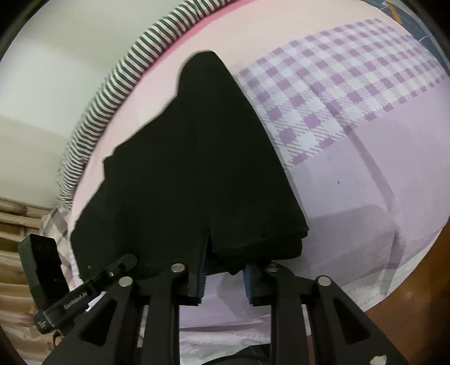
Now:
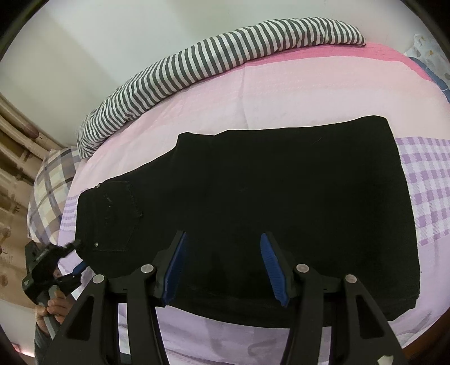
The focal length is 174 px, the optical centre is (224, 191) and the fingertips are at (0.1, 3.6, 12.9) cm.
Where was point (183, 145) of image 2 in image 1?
[109, 170]
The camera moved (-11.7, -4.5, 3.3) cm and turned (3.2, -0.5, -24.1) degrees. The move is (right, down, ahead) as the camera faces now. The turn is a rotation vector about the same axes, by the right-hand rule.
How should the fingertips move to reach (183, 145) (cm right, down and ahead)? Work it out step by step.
Match in image 1: (109, 170)
Lens distortion: too large to triangulate
Depth by eye ≈ 22.9 cm
Right of the camera ≈ -5.6 cm
Down from the camera ≈ -6.2 cm
From the fingertips = (right, down, depth) − fingertips = (-5.6, -6.2, 22.9) − (0.1, 3.6, 12.9) = (-5.7, -9.8, 10.0) cm
Between the fingers? no
